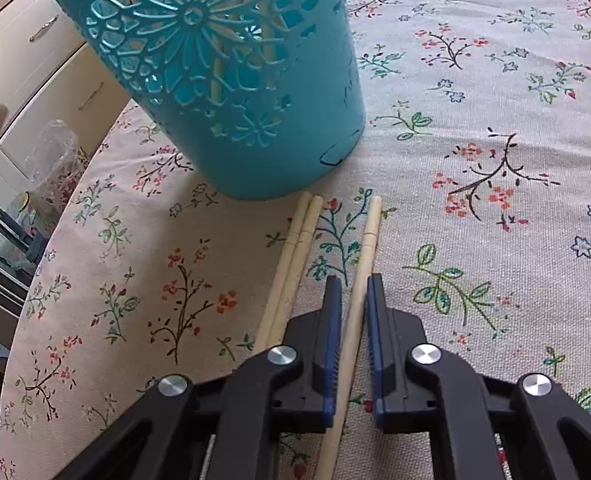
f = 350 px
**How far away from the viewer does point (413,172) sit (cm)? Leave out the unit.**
15.1

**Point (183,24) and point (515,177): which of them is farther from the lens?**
point (515,177)

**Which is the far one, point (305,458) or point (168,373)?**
point (168,373)

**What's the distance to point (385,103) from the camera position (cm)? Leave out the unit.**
18.3

